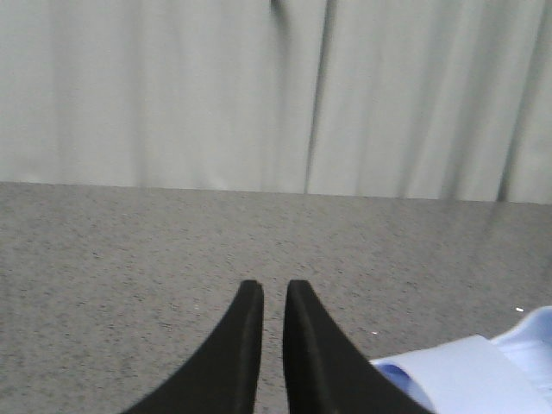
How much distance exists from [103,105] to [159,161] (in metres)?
0.112

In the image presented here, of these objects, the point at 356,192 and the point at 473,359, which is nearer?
the point at 473,359

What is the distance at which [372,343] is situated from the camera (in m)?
0.381

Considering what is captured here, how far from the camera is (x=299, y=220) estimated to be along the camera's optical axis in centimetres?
59.2

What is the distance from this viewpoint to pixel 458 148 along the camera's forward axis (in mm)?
762

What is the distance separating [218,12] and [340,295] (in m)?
0.388

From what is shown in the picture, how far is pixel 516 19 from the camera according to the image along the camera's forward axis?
68.1cm

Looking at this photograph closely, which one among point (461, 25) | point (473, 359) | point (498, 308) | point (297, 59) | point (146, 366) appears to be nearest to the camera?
point (473, 359)

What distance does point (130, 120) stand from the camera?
580mm

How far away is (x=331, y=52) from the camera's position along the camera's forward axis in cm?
61.5

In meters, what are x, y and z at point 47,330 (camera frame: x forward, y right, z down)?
(0.336, -0.179, 0.110)

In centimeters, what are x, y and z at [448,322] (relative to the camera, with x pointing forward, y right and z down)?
(42.9, 17.3, 13.2)

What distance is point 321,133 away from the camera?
657mm

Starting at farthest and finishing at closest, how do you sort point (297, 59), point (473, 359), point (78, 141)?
point (297, 59)
point (78, 141)
point (473, 359)

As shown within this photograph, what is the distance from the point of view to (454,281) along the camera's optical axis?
1.657 ft

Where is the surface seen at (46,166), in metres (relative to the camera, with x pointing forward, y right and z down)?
(0.564, -0.303, -0.031)

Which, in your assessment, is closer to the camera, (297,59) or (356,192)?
(297,59)

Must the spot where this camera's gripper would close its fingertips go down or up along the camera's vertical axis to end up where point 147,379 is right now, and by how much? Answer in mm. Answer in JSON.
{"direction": "down", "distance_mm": 103}

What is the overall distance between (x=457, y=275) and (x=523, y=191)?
42.2 cm

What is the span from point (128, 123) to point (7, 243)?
216mm

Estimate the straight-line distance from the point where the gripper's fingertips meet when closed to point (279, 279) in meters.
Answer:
0.339

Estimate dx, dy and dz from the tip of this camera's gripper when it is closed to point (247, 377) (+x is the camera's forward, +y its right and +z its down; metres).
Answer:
(-0.045, -0.004, -0.002)

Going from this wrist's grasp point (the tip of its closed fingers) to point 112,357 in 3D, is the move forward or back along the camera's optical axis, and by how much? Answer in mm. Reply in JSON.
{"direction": "forward", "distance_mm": 204}

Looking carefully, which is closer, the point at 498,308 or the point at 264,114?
the point at 498,308

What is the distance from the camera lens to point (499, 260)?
0.575m

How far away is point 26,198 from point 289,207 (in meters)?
0.341

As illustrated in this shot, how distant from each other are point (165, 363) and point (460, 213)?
56.2 centimetres
